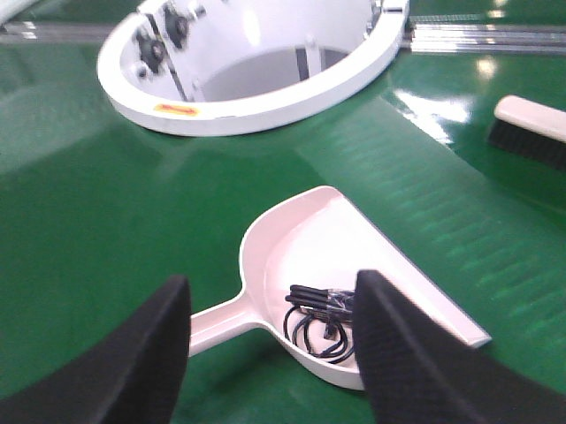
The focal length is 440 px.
Question: what is distance of the dustpan at [354, 256] to the camera
Answer: Around 0.468 metres

Question: Depth reading at point [86, 273]?
Answer: Around 0.523 metres

Question: With point [447, 162] as zero, what's the depth of point [243, 103]?
Answer: Around 0.101 metres

Question: For the log: distance between point [243, 103] and the dustpan at [354, 256]?
Answer: Around 0.292 metres

